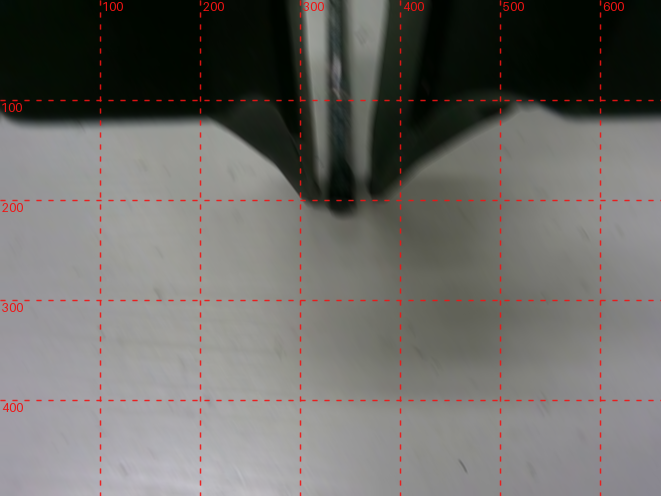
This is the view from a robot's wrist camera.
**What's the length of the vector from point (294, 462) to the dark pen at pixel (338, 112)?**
The distance is about 123 mm.

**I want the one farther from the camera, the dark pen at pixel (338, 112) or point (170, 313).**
My answer is the dark pen at pixel (338, 112).

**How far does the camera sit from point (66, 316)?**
Estimated at 133 mm.

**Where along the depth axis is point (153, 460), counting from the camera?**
About 116 mm from the camera.

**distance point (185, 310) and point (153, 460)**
44 mm or so.

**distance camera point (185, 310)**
Somewhere near 134 mm.

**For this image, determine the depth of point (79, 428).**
Around 120 mm.

